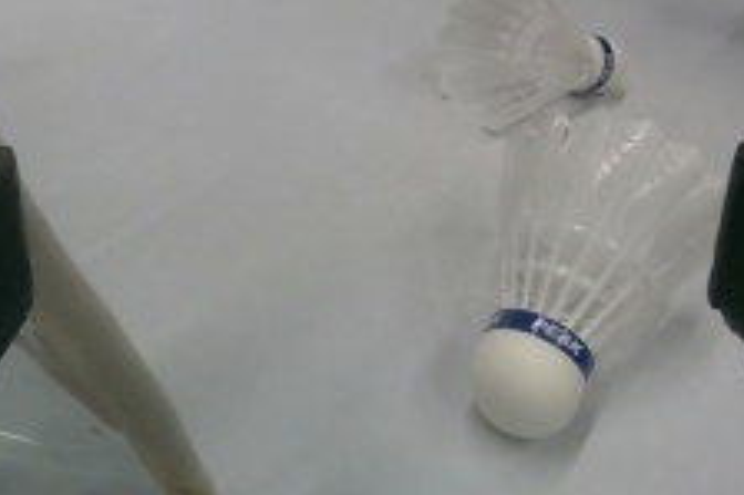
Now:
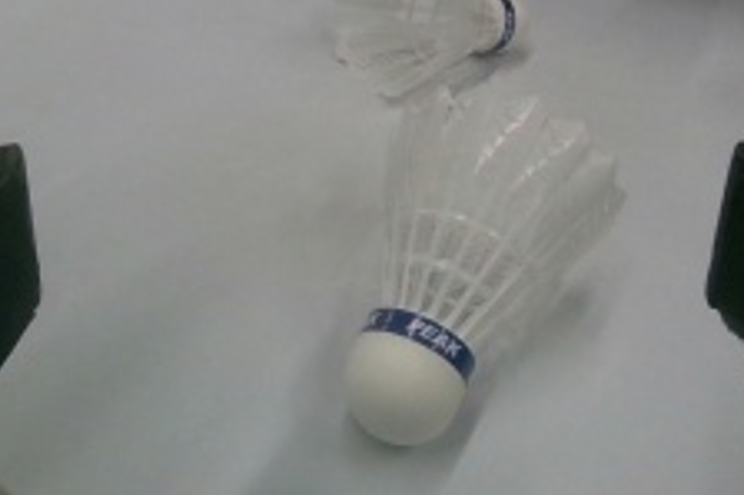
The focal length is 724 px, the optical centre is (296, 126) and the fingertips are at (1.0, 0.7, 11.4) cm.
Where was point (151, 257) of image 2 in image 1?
[277, 266]
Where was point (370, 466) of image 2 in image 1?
[493, 457]
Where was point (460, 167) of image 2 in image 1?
[578, 182]
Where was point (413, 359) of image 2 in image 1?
[537, 354]
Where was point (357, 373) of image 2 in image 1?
[483, 366]
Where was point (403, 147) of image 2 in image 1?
[519, 167]
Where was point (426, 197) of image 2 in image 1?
[546, 210]
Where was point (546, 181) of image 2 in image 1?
[662, 197]
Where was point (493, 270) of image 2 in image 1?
[612, 277]
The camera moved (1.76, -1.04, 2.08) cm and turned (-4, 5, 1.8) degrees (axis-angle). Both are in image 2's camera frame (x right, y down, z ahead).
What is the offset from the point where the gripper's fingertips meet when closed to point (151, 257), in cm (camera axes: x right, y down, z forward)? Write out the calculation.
Match in image 1: (277, 266)
Lens distortion: small
Corrected for the turn = (277, 266) rotated by (4, -5, -1.8) degrees = (218, 216)
Disparity in x = 218 - 151 = 67 px
Pixels from centre = 218 - 296 = -78 px
Depth = (focal length * move right - pixels from centre * move ahead) / disparity = (724 * 1.76 - (-78) * 2.08) / 67 = (1274.24 - (-162.24)) / 67 = 1436.48 / 67 = 21.4 cm
Right of the camera = (x - centre x) * depth / focal length = (151 - 296) * 21.4 / 724 = -4.3 cm
Down from the camera = (y - centre y) * depth / focal length = (257 - 126) * 21.4 / 724 = 3.9 cm
Offset = (right, down, depth) - fingertips = (-4.3, 3.9, 21.4) - (1.0, 0.7, 11.4) = (-5.3, 3.2, 10.0) cm
Is that point where the fingertips would close? no
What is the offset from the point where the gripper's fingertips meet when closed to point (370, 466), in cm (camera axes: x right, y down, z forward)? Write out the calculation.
Match in image 1: (493, 457)
Lens distortion: small
Corrected for the turn = (493, 457) rotated by (4, -5, -1.8) degrees = (431, 387)
Disparity in y = 387 - 466 = -79 px
Pixels from centre = 387 - 126 = 261 px
Depth = (focal length * move down - pixels from centre * move ahead) / disparity = (724 * (-1.04) - 261 * 2.08) / (-79) = (-752.96 - 542.88) / (-79) = -1295.84 / (-79) = 16.4 cm
Right of the camera = (x - centre x) * depth / focal length = (370 - 296) * 16.4 / 724 = 1.7 cm
Down from the camera = (y - centre y) * depth / focal length = (466 - 126) * 16.4 / 724 = 7.7 cm
Offset = (right, down, depth) - fingertips = (1.7, 7.7, 16.4) - (1.0, 0.7, 11.4) = (0.7, 7.0, 5.0) cm
Is that point where the fingertips would close? no
